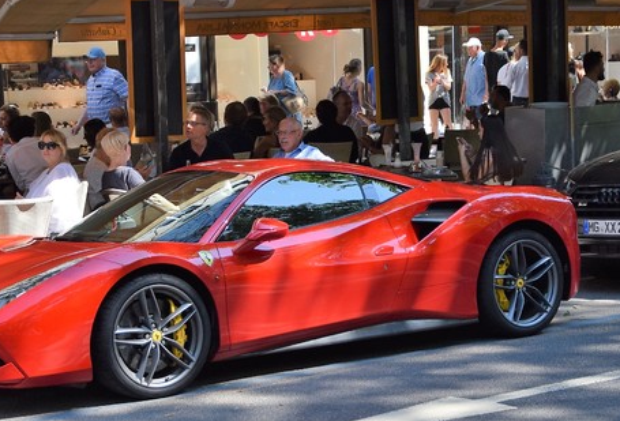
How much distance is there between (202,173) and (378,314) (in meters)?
1.41

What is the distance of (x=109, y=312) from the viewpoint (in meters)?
7.76

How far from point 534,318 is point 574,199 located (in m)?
2.40

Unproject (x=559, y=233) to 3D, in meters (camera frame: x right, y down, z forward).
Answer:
(1.66, 0.15, 9.73)

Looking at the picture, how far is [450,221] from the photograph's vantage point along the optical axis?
9.16m

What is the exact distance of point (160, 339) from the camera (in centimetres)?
796

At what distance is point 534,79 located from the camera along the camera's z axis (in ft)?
55.5

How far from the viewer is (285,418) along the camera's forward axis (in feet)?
24.4

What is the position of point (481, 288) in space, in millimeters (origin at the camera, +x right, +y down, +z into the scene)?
(1092, 494, 9296)

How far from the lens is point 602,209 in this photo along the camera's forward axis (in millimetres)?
11541

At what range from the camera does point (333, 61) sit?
3032 centimetres

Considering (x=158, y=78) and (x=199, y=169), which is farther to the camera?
(x=158, y=78)

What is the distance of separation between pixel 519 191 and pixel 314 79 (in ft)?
68.1

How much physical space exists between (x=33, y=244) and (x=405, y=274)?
226 cm

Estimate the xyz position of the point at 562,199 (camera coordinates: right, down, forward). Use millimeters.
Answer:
(1695, -73, 9841)

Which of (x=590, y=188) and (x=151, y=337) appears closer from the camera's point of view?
(x=151, y=337)

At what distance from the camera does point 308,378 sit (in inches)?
334

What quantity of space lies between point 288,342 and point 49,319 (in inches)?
61.6

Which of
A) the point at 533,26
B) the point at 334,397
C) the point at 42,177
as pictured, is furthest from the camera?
the point at 533,26

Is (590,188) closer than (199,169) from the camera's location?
No

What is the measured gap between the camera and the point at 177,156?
12591 millimetres

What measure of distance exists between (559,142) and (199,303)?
29.1ft

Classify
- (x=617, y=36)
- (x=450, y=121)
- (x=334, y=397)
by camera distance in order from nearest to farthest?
(x=334, y=397), (x=450, y=121), (x=617, y=36)
